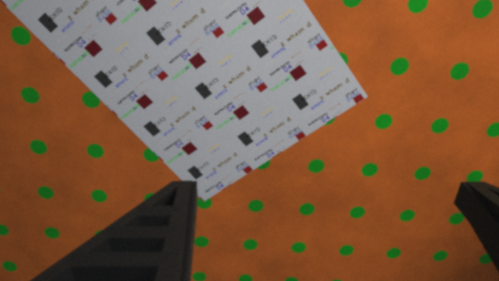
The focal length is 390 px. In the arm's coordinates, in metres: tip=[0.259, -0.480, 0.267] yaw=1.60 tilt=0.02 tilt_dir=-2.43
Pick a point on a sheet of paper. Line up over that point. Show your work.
Sheet of paper: at (179, 27)
Spot straight below the gripper: (257, 1)
Error right in the image ≈ -0.070 m
Error up in the image ≈ -0.024 m
Image right, in the arm's axes = (cos(yaw), sin(yaw)) = (cos(1.60), sin(1.60)) = (-0.029, 1.000)
Image up, in the arm's axes = (-sin(yaw), cos(yaw)) = (-1.000, -0.029)
Move = error right * image right + error up * image up = -0.070 * (-0.029, 1.000) + (-0.024) * (-1.000, -0.029) = (0.026, -0.069) m
Goal = tip + move = (0.259, -0.480) + (0.026, -0.069) = (0.285, -0.549) m
Distance to move = sqrt(0.026^2 + (-0.069)^2) = 0.074 m
Lined up already (within 0.02 m)? 0.074 >= 0.02, so no
